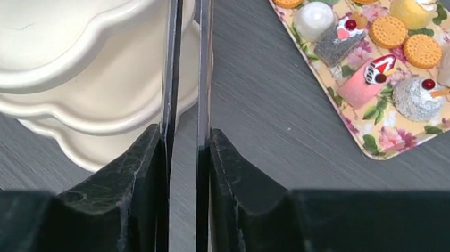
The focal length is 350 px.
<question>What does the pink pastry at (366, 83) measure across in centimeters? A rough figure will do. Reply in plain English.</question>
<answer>It measures about 3 centimeters.</answer>
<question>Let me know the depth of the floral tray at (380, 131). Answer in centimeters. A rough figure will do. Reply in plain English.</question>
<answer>It's about 44 centimeters away.</answer>
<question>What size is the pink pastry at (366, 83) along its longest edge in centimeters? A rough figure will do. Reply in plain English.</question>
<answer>I'd guess 7 centimeters.</answer>
